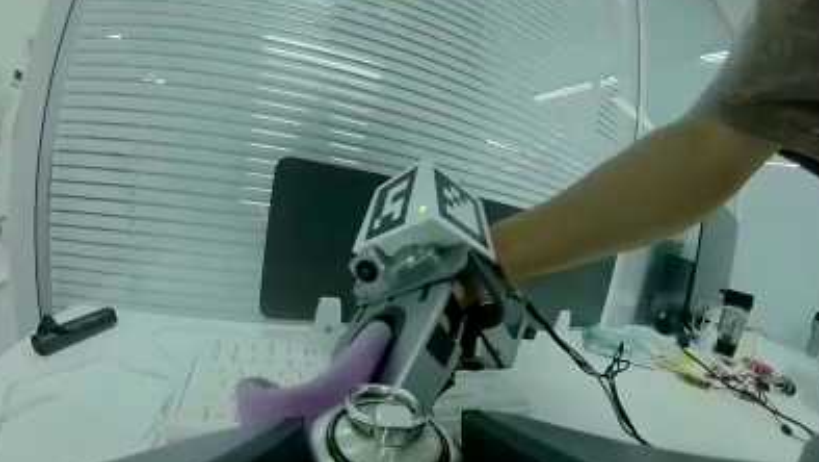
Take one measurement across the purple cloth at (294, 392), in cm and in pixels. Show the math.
Physical size ≈ 7.9 cm
Edge pixels: (240, 417), (382, 353)
Size in pixels = √((382 - 240)² + (417 - 353)²) = 156 px
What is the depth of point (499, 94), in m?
0.552
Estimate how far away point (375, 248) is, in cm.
22.7
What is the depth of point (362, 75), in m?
0.464
